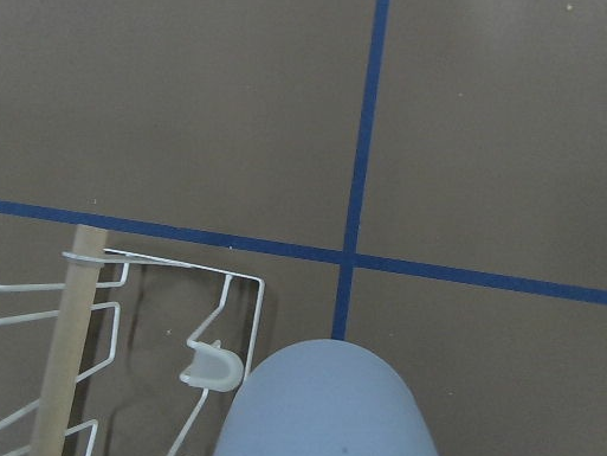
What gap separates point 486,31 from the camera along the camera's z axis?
42.4 centimetres

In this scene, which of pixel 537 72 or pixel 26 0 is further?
pixel 26 0

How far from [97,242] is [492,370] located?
0.29 m

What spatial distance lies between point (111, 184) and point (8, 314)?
13.2 centimetres

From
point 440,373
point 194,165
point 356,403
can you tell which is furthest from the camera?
point 194,165

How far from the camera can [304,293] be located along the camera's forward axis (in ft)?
1.36

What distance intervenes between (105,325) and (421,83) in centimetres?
30.6

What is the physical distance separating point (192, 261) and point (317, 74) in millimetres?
175

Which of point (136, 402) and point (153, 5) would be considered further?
point (153, 5)

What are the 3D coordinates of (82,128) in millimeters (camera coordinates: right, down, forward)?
(-179, -80, 438)

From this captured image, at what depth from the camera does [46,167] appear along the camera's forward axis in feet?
1.44

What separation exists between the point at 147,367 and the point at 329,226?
17.6 centimetres

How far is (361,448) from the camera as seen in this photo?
0.12 meters

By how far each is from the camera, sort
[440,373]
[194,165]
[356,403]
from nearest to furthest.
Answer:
[356,403] → [440,373] → [194,165]

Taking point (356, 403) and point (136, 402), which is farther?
point (136, 402)

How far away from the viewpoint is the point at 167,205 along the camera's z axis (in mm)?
428

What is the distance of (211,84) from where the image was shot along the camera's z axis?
43.5cm

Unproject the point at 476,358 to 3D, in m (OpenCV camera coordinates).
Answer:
(0.125, 0.094, 0.402)

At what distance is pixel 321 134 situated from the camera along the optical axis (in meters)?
0.42

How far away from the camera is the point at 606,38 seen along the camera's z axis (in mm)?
417

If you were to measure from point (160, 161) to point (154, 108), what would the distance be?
4.4 cm

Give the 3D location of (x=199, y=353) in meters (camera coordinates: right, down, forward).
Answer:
(-0.050, 0.061, 0.264)

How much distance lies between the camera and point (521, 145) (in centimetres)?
41.4
